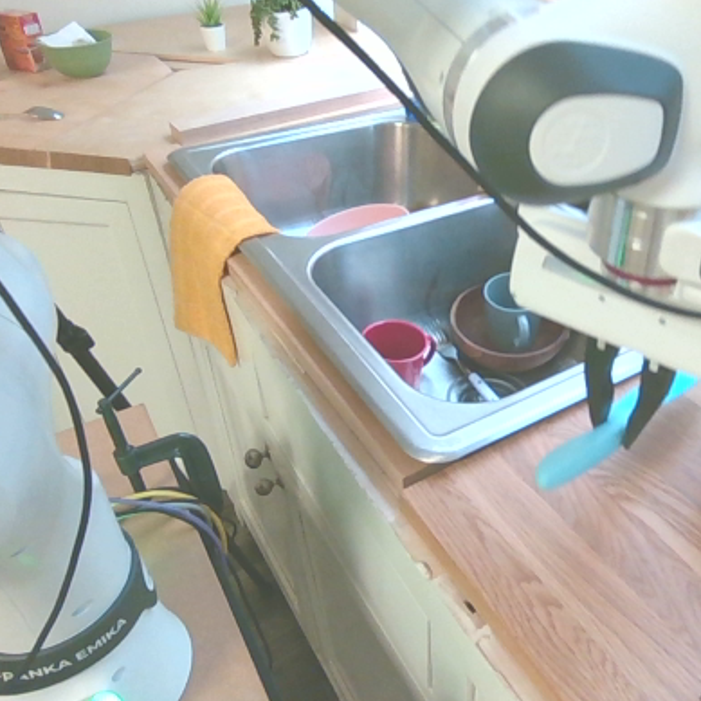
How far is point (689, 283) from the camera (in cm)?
42.8
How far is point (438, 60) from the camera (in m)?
0.40
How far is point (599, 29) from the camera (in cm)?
33.9
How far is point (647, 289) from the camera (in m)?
0.46
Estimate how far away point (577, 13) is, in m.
0.34
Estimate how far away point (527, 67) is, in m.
0.33
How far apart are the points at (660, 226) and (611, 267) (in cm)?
5.6
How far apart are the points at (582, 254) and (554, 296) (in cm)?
4.5
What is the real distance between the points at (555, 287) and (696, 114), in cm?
17.1
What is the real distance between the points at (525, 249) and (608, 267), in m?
0.07
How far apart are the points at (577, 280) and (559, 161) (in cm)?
15.6
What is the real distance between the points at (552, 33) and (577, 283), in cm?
19.7
